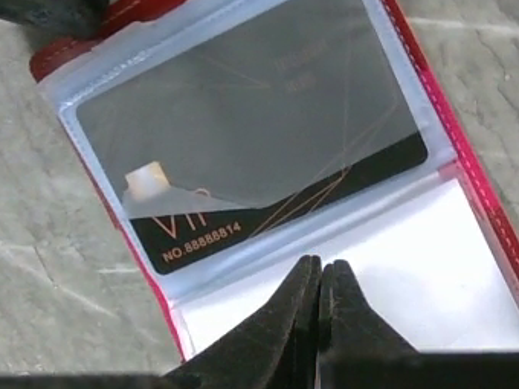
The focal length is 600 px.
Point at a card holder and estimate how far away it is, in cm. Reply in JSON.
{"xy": [260, 119], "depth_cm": 16.3}
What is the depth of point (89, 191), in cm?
18.4
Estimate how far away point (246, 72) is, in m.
0.162
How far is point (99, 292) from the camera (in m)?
0.188
